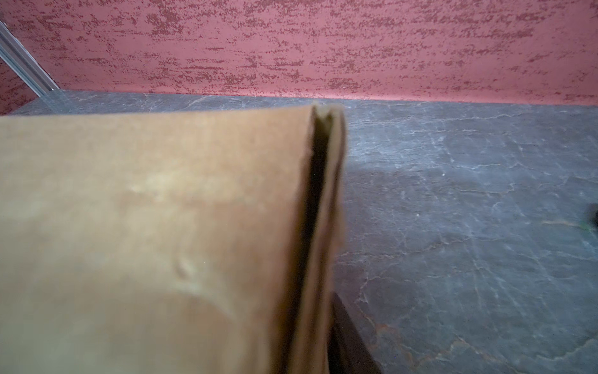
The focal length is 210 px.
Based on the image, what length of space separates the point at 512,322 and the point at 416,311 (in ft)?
0.199

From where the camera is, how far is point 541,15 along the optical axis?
0.252 m

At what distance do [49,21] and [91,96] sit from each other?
138 millimetres

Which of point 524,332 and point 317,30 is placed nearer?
point 524,332

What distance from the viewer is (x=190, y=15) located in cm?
33.8

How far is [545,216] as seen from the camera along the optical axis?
195mm

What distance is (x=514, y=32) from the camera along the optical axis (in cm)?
26.7

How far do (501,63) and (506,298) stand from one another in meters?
0.294

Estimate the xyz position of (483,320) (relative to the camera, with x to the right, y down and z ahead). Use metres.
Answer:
(0.128, 0.087, 0.153)

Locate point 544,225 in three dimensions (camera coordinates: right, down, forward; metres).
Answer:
(0.212, 0.031, 0.190)

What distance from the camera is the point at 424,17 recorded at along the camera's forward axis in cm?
27.5

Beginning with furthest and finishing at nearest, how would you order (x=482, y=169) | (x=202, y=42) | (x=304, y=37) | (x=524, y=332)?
(x=202, y=42) > (x=304, y=37) > (x=482, y=169) > (x=524, y=332)

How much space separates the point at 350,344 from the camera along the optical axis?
2.72 inches

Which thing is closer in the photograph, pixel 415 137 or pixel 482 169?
pixel 482 169

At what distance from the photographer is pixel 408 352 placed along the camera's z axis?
0.479 feet

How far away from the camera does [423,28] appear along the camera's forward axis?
284 millimetres

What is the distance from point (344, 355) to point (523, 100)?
43.9cm

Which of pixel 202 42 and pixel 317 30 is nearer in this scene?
pixel 317 30

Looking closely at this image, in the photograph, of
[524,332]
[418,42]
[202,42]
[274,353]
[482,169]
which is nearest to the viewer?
[274,353]

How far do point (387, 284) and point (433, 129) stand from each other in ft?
0.677

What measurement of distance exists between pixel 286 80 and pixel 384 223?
0.293 meters

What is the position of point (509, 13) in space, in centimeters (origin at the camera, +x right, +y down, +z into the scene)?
(25.0, -19.3, 25.6)

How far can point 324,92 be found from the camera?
377 millimetres
